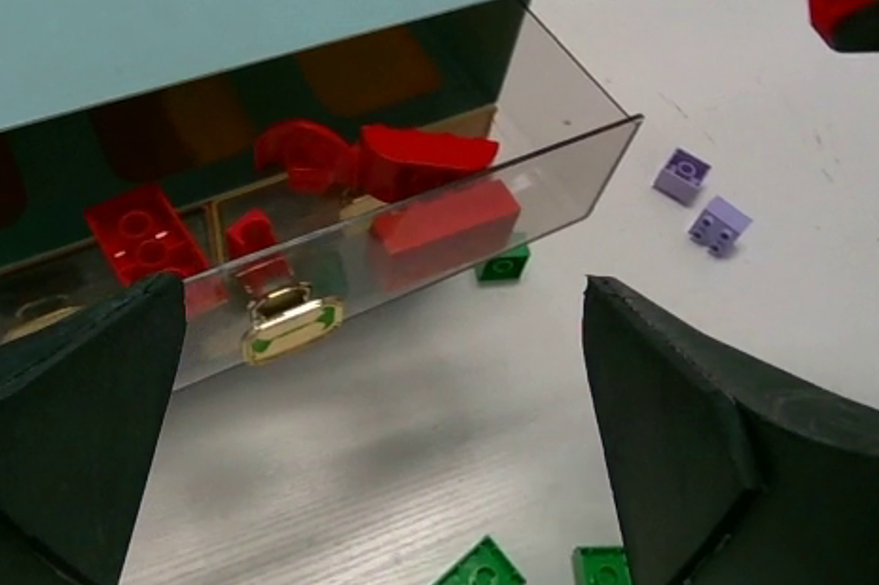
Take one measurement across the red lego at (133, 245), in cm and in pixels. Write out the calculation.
True size ~ 3.2 cm
Edge pixels: (107, 260), (181, 220)
Size in the image = sqrt((181 - 107)**2 + (260 - 220)**2) = 84 px
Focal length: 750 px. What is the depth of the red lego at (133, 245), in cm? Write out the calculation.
Depth = focal length * true size / size in the image = 750 * 3.2 / 84 = 28.6 cm
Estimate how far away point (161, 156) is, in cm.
35.4
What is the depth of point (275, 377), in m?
0.462
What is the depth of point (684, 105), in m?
0.668
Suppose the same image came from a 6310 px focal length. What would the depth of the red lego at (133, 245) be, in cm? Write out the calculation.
Depth = focal length * true size / size in the image = 6310 * 3.2 / 84 = 240.4 cm
